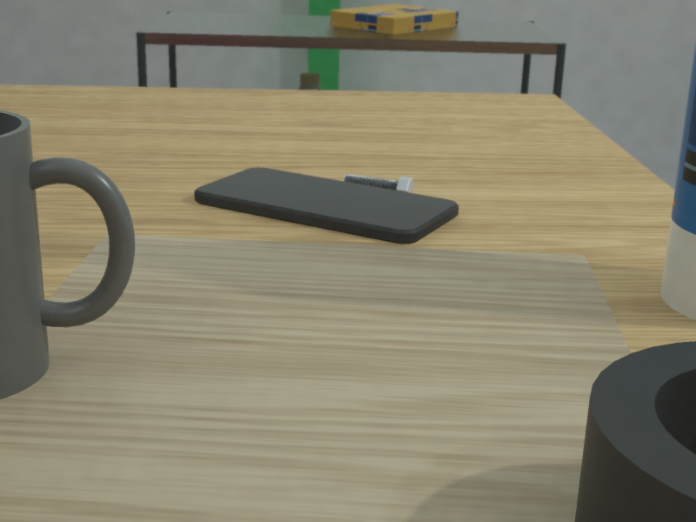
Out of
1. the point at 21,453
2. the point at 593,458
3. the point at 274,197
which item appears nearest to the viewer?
the point at 593,458

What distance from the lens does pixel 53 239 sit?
0.56m

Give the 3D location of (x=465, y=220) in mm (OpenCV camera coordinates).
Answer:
(70, -24, 611)

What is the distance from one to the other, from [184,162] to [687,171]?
0.38 metres

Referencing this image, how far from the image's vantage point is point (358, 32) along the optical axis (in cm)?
143.8

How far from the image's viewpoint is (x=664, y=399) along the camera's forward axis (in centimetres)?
30.6

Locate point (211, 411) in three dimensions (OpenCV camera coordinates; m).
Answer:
(-0.051, 0.056, 0.378)

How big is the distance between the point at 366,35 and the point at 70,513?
1.17 meters

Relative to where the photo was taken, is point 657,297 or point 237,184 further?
point 237,184

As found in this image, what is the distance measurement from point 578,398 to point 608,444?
0.13 metres

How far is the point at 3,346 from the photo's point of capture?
37.8cm

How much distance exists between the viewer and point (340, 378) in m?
0.41

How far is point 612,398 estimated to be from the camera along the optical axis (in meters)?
0.29

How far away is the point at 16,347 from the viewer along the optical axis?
383mm

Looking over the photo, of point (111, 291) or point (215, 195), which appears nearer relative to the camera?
point (111, 291)

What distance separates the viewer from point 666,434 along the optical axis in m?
0.27

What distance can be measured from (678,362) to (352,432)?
11.7cm
